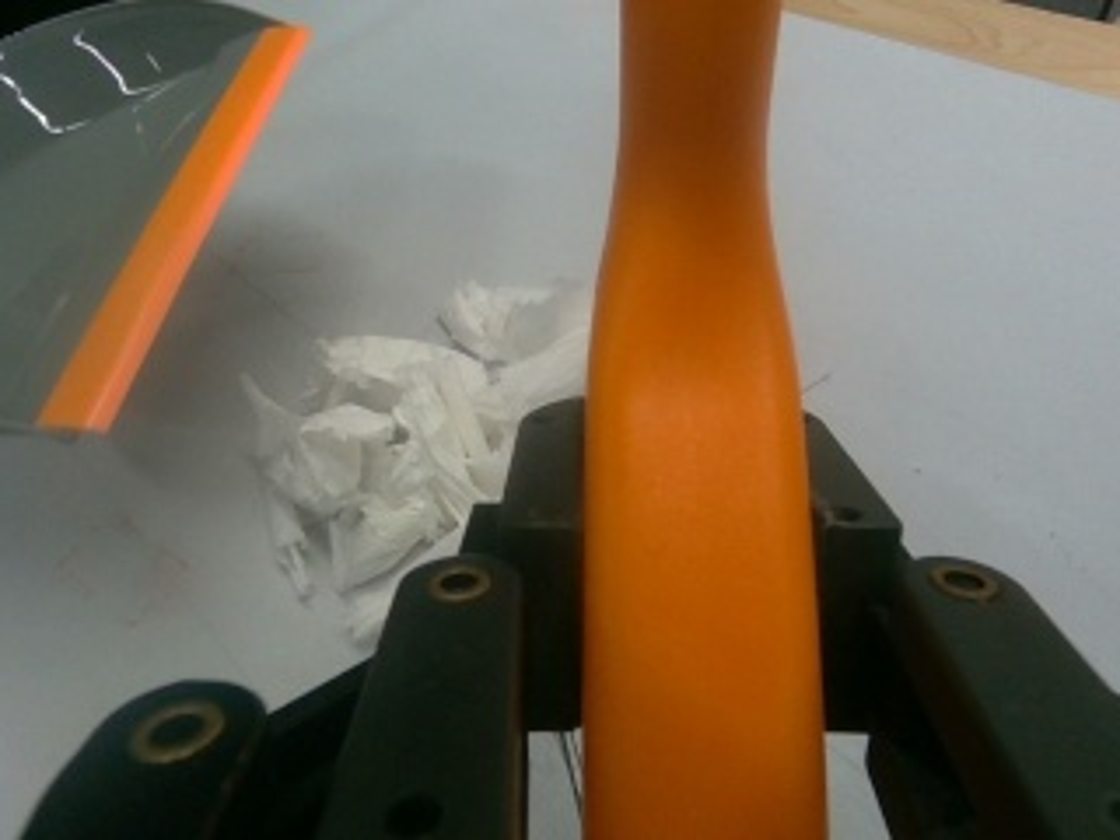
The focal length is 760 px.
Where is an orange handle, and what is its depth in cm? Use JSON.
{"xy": [705, 768], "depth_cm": 6.6}
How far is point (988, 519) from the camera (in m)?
0.21
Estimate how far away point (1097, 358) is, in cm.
24.4
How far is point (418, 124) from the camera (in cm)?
38.2
